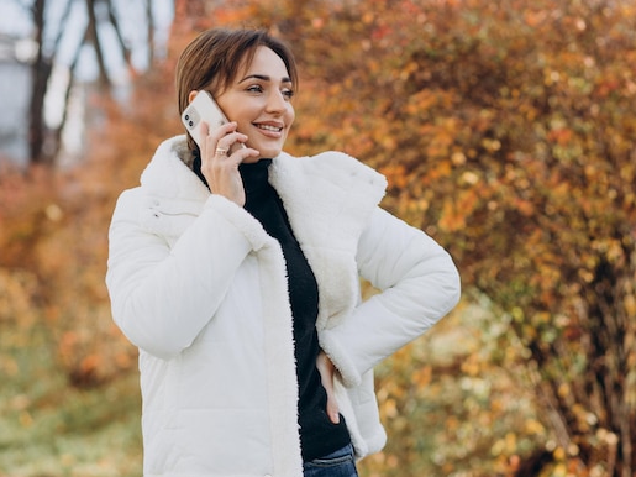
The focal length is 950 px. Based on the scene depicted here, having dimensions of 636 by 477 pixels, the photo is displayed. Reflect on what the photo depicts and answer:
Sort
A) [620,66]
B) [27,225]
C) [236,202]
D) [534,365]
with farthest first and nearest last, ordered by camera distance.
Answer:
[27,225], [534,365], [620,66], [236,202]

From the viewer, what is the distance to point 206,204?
214cm

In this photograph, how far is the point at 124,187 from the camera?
382 inches

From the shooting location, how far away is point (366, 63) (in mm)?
4511

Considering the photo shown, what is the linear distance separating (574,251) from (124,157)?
7.09 metres

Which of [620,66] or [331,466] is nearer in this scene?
[331,466]

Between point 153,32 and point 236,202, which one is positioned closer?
point 236,202

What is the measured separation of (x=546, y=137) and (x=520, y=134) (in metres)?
0.13

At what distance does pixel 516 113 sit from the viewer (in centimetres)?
415

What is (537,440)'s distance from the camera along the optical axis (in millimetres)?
5373

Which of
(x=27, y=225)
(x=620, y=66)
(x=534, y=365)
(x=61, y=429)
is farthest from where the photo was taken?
(x=27, y=225)

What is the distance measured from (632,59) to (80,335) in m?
7.38

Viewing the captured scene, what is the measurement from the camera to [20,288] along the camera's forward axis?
11.8 meters

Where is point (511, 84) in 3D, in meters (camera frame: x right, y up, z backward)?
(0.86, 0.68, -4.19)

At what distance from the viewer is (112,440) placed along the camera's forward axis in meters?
8.19

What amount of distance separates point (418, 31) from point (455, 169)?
25.1 inches

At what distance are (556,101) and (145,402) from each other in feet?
8.39

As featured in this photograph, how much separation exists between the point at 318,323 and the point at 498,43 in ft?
7.04

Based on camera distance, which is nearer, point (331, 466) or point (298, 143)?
point (331, 466)

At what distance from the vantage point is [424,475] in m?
5.80

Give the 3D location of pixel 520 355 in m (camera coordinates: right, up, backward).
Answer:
(1.00, -0.58, -4.66)

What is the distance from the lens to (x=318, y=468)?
2220 mm

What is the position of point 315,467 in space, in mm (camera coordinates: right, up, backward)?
(-6, -534, -2216)
